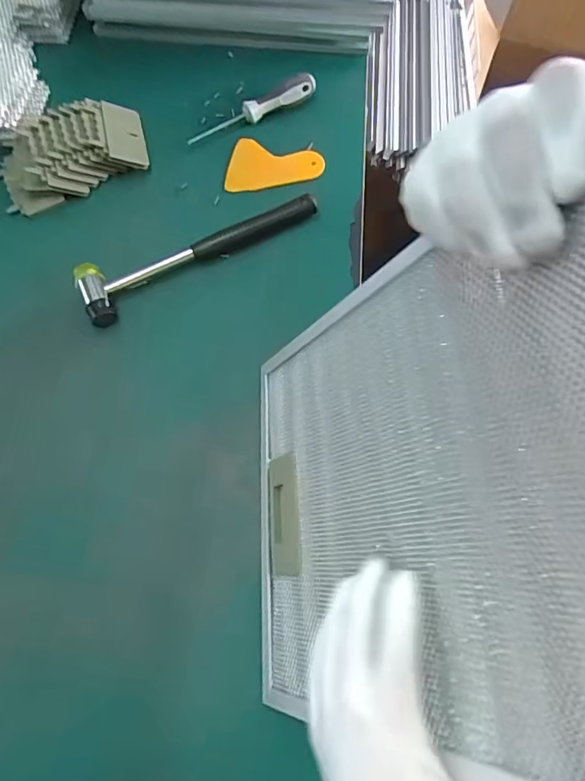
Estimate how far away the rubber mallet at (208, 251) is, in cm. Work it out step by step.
Edge pixels: (76, 288), (316, 213)
True span across the line of sight ≈ 25.2 cm
Apparent span = √((316 - 76)² + (288 - 213)²) = 251 px
Focal length ≈ 490 px
Distance = focal length · true span / apparent span = 490 · 25.2 / 251 = 49.2 cm
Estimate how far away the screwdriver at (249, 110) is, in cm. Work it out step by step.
Edge pixels: (186, 144), (316, 81)
True span across the line of sight ≈ 16.0 cm
Apparent span = √((316 - 186)² + (144 - 81)²) = 144 px
Distance = focal length · true span / apparent span = 490 · 16.0 / 144 = 54.4 cm
